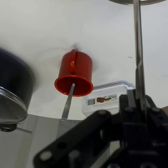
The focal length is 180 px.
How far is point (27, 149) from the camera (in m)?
1.21
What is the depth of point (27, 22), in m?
0.37
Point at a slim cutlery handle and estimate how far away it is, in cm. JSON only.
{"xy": [68, 103], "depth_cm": 44.9}
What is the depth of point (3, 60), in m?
0.43
